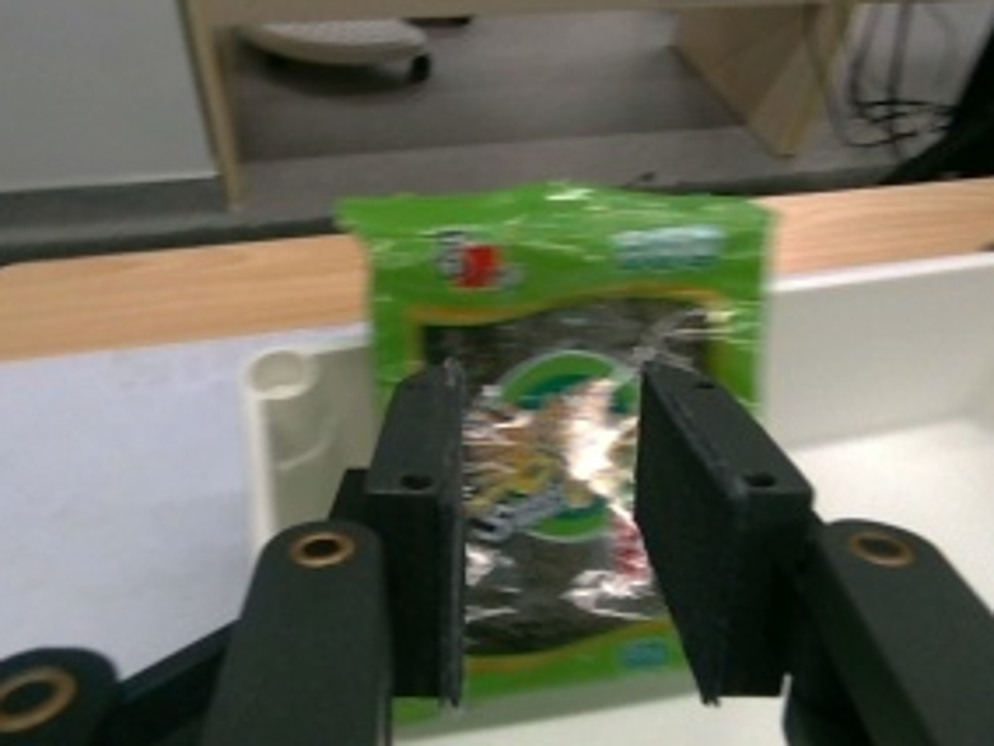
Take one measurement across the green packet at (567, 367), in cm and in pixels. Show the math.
Real size: about 13.5 cm
Opposite edges: (551, 183), (595, 678)
Size in the image = sqrt((595 - 551)^2 + (678 - 183)^2) = 497 px
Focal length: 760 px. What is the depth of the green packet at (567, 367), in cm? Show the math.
Distance from the camera = focal length * real size / size in the image = 760 * 13.5 / 497 = 20.6 cm
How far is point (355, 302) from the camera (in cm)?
35.9
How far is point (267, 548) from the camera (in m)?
0.07
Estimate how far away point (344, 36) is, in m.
1.66
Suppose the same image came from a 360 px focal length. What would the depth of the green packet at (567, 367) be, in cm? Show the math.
Distance from the camera = focal length * real size / size in the image = 360 * 13.5 / 497 = 9.8 cm
